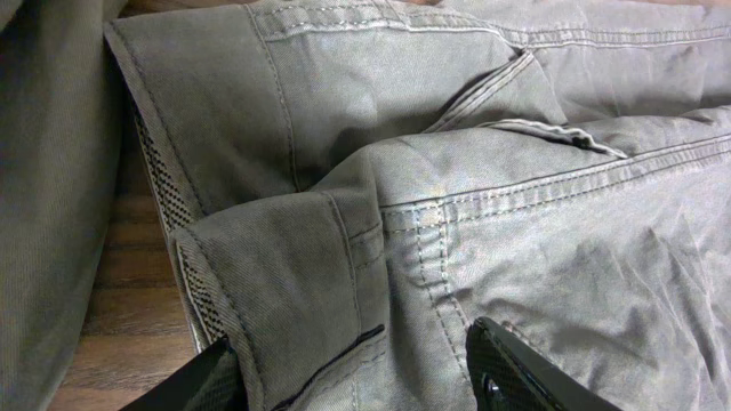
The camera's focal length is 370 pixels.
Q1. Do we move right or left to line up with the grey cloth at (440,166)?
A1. Hmm, right.

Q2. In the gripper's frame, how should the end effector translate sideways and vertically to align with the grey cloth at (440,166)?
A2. The gripper should go 2.6 centimeters to the right and 2.7 centimeters up.

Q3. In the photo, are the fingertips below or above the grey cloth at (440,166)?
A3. The fingertips appear below the grey cloth at (440,166) in the photo.

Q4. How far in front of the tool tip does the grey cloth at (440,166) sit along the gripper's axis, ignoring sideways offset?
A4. 5.4 centimeters from the fingertips.

